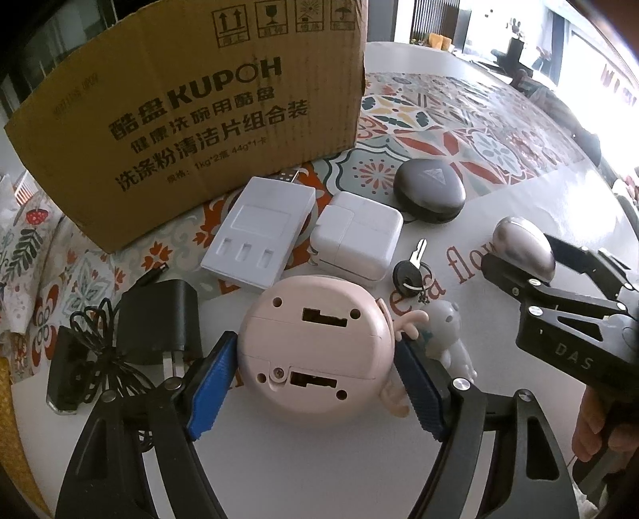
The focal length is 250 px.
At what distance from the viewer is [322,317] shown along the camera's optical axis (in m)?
0.099

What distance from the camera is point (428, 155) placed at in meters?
0.197

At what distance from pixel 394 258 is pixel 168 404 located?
14.1cm

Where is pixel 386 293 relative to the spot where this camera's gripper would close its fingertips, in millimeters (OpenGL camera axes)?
(41, 22, -10)

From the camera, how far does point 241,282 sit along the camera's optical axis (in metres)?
0.130

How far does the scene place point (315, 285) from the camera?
0.102 m

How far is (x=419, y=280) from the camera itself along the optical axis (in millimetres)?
137

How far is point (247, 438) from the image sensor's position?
0.346 feet

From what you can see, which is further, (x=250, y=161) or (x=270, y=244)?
(x=250, y=161)

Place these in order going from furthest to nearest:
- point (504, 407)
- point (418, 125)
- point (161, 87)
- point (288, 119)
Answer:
point (418, 125) → point (288, 119) → point (161, 87) → point (504, 407)

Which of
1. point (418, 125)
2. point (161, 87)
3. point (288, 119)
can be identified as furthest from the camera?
point (418, 125)

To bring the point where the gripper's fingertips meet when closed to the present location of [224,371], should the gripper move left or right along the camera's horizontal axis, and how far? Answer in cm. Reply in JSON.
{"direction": "left", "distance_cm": 3.7}

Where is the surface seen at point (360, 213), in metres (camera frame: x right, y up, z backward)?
(0.024, 0.032, -0.130)

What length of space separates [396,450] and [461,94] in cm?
49.0

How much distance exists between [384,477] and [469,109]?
437 millimetres

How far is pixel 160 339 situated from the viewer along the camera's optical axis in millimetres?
103

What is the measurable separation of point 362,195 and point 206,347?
0.147 meters

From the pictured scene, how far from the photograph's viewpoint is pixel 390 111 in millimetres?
234

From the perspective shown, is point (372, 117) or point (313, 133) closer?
point (313, 133)

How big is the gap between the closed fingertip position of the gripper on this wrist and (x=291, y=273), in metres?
0.040

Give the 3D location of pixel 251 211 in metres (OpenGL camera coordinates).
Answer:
(-0.041, 0.037, -0.147)

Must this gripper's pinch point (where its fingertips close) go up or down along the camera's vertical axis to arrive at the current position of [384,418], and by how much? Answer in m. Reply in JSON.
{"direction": "down", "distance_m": 0.043}

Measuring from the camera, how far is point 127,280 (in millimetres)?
147

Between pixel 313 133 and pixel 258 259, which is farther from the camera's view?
pixel 313 133

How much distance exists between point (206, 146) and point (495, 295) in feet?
0.707

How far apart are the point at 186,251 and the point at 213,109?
0.320 feet

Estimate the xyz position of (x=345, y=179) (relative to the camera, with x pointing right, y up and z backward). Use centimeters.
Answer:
(2.2, 7.1, -18.0)
